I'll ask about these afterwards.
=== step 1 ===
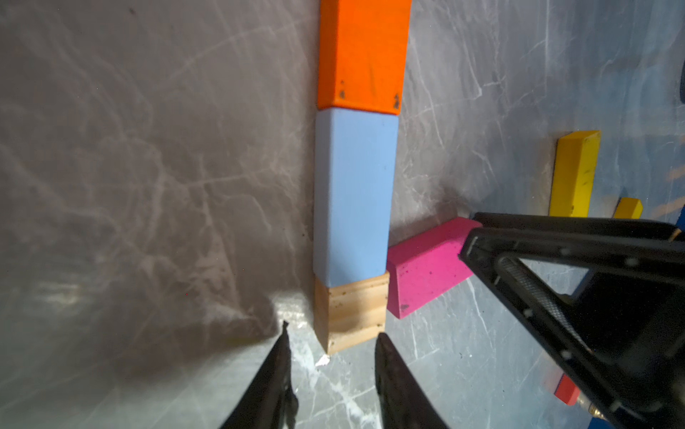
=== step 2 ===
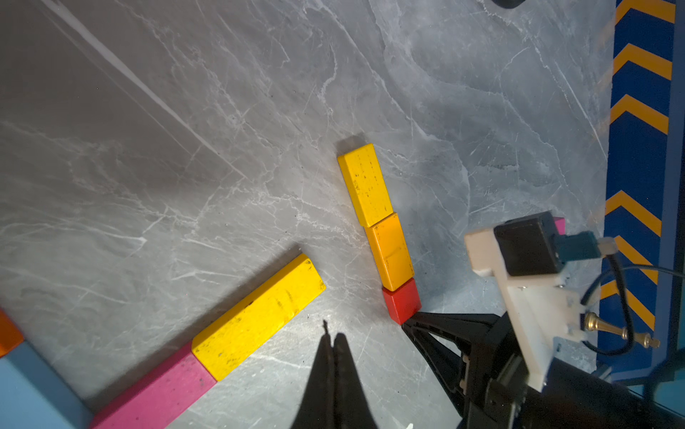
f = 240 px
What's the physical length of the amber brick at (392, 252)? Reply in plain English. The actual length of the amber brick at (392, 252) is close to 0.061 m.
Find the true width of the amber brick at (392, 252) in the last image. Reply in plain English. Measured across, the amber brick at (392, 252) in the last image comes to 0.032 m.
